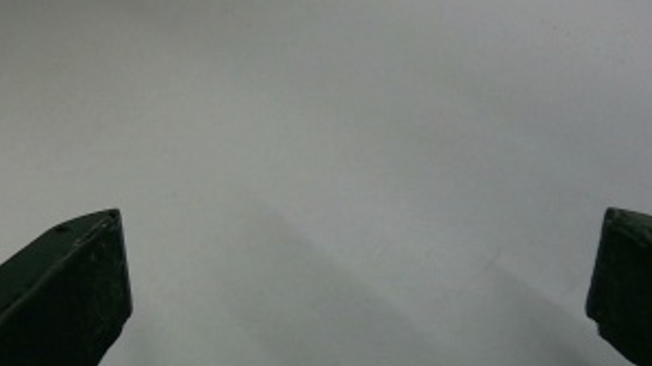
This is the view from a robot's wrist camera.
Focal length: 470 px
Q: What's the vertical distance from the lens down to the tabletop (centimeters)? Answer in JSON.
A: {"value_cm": 12.0}
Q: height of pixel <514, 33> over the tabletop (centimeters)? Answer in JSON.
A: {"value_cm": 0.0}
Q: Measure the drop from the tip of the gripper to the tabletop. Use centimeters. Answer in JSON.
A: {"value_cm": 1.9}
